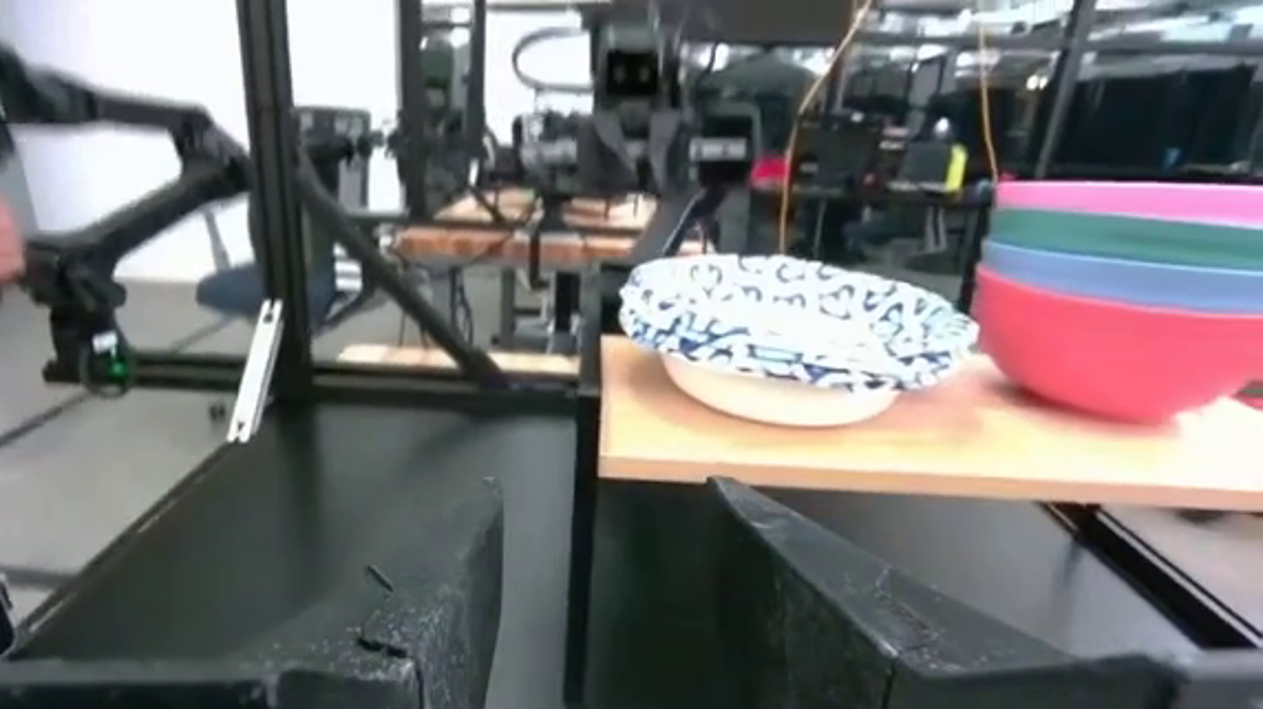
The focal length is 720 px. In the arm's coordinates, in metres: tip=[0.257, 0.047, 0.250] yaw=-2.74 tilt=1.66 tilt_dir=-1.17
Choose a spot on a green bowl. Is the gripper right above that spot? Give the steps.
Green bowl: pixel (1069, 233)
Going straight down, the gripper lands: below the picture
Error right in the picture ≈ 0.266 m
Error up in the picture ≈ 0.291 m
Picture right, in the arm's axes = (cos(yaw), sin(yaw)) = (cos(-2.74), sin(-2.74)) = (-0.920, -0.391)
Picture up, in the arm's axes = (-sin(yaw), cos(yaw)) = (0.391, -0.920)
Move = error right × picture right + error up × picture up = 0.266 × (-0.920, -0.391) + 0.291 × (0.391, -0.920) = (-0.131, -0.372) m
Goal = tip + move = (0.257, 0.047) + (-0.131, -0.372) = (0.126, -0.325) m
Distance to move = √((-0.131)² + (-0.372)²) = 0.394 m
Lined up (within 0.02 m)? 0.394 ≥ 0.02, so no
